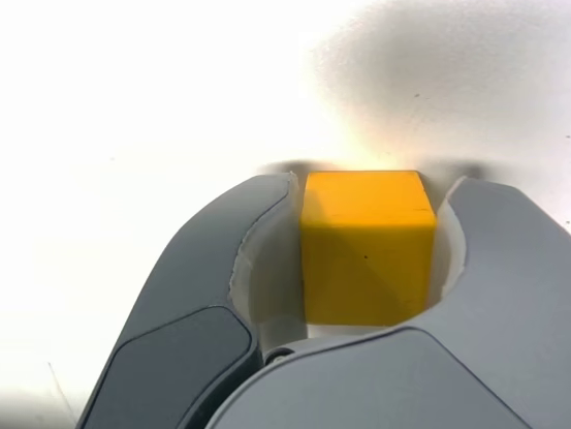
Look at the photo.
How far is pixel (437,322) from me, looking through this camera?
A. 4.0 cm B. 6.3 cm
B
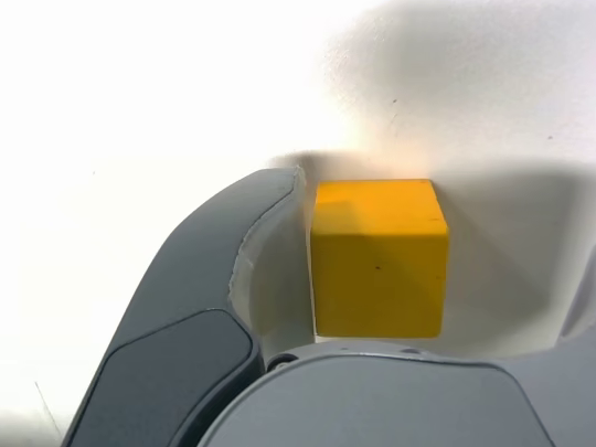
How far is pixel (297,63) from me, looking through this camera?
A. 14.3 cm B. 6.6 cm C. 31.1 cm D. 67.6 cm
A
